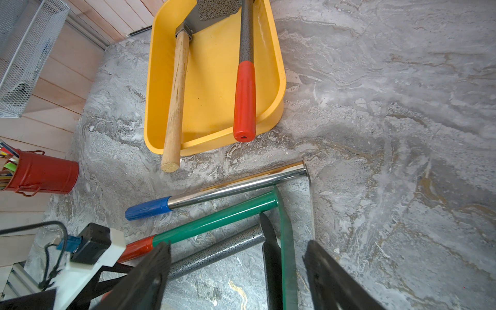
Query: How much do the fingers need to go left or right to get in line with the blue grip at (x=149, y=209)? No need to be exact. Reply in plain English.
Result: Lining my fingers up with the blue grip at (x=149, y=209) takes a sideways move of 17 cm left.
Query: Is the gap between the fingertips and the speckled grey shaft at (x=215, y=255) smaller than 9.1 cm? (yes/no)
Result: No.
Query: What left-right and up-down translation of the end effector aligns it with the yellow storage box at (x=212, y=93), leaving depth alone? No need to be exact. Reply in plain English.
Result: Getting the TCP in line with the yellow storage box at (x=212, y=93) takes 6 cm left and 3 cm up.
Query: How far does the green-shafted hoe at (x=215, y=221) sit to either side of the jaws? No need to be exact. Reply in plain English.
Result: The side offset from the fingertips to the green-shafted hoe at (x=215, y=221) works out to 4 cm left.
